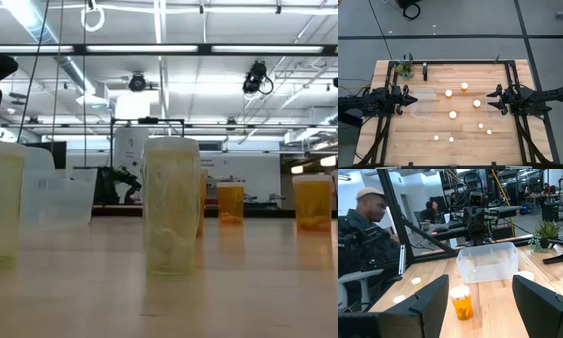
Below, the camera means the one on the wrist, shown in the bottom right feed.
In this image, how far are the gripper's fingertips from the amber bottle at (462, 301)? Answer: Around 23.4 centimeters.
